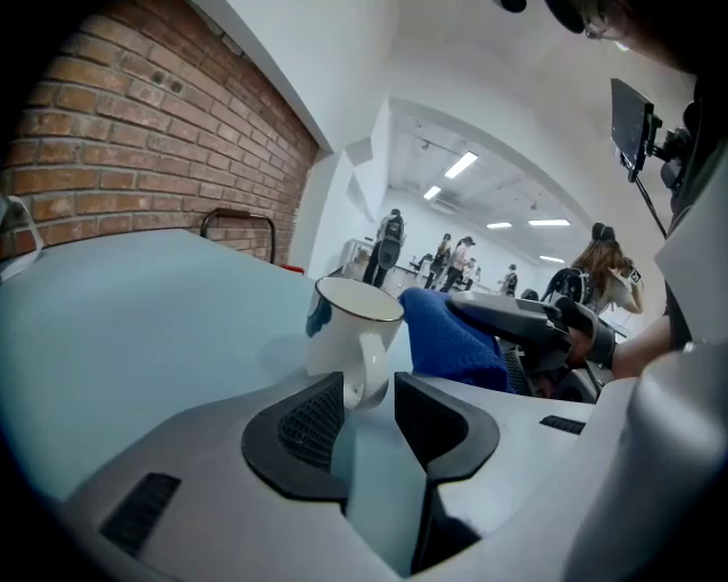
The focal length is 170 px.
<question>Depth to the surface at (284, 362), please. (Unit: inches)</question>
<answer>6.4 inches.</answer>
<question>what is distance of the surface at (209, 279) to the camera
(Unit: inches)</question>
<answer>9.5 inches.</answer>
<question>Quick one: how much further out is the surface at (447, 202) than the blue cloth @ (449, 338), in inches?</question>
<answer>187.1 inches.</answer>
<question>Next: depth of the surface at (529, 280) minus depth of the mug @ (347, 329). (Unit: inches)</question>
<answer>179.9 inches.</answer>
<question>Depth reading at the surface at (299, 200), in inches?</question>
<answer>46.8 inches.</answer>
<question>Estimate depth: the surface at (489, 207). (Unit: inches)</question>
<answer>167.9 inches.</answer>
